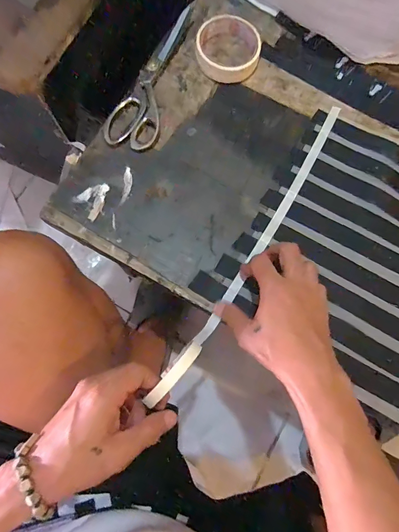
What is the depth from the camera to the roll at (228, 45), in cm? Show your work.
Edges: (228, 14), (228, 84)
True size across the view ≈ 9.8 cm
Size in the image = 84 − 14 = 70 px
Focal length ≈ 350 px
Distance = focal length × true size / size in the image = 350 × 9.8 / 70 = 49.0 cm
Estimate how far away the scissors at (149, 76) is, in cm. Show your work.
Edges: (192, 9), (103, 137)
True size across the view ≈ 21.1 cm
Size in the image = √((192 − 103)² + (137 − 9)²) = 156 px
Distance = focal length × true size / size in the image = 350 × 21.1 / 156 = 47.3 cm
